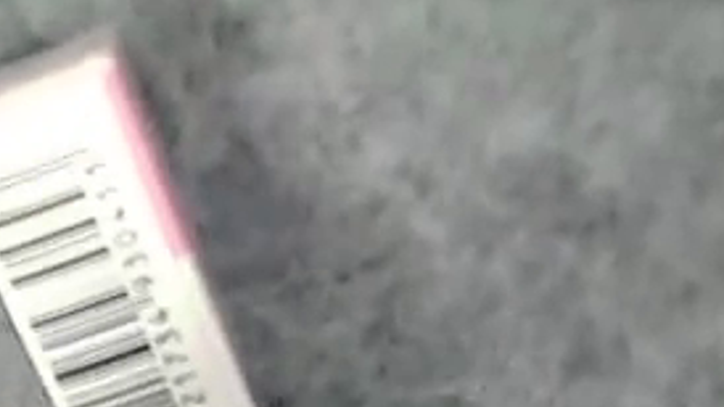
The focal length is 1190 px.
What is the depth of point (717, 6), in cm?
10.5
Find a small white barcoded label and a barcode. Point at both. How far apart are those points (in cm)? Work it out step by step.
Small white barcoded label: pixel (43, 149), depth ≈ 10.1 cm
Barcode: pixel (38, 220), depth ≈ 10.4 cm
Offset across the image ≈ 0.6 cm
Depth offset = 10.4 − 10.1 = 0.3 cm
Total distance = √(offset across the image² + depth offset²) = √(0.6² + 0.3²) = 0.7 cm
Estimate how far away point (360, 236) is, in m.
0.114
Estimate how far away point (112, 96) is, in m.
0.100
